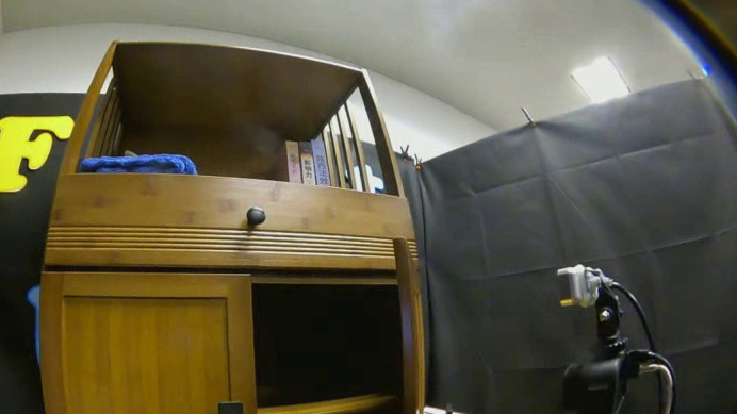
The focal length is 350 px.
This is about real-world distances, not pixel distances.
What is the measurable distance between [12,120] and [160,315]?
998 millimetres

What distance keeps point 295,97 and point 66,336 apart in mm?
805

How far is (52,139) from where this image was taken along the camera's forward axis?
0.673 m

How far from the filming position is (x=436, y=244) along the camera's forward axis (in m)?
1.450

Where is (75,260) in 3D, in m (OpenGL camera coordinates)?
(-0.342, -0.056, -0.290)

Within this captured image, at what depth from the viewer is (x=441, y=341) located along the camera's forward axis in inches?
49.35

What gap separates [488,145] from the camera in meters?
1.421

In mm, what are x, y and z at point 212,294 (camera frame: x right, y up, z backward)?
(-187, -118, -367)

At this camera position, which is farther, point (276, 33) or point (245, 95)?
point (276, 33)

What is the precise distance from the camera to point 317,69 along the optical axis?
0.790 metres

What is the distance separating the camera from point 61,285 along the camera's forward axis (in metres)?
0.267

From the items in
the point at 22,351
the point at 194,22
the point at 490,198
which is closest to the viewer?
the point at 22,351

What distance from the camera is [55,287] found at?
0.262 meters

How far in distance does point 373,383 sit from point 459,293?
80.2 centimetres

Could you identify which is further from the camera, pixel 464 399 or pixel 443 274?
pixel 443 274

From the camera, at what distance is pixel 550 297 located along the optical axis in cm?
104.2

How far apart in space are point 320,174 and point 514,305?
2.823 feet

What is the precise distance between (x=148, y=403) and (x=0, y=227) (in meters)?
0.731

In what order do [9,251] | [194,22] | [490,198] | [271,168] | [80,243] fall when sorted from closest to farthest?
[80,243] → [9,251] → [271,168] → [490,198] → [194,22]

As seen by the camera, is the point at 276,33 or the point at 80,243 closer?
the point at 80,243

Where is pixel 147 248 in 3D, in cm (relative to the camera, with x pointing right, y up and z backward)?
(-26.6, -4.9, -34.8)

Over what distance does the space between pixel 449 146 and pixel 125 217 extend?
2.391 metres

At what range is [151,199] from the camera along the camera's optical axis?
0.382 meters
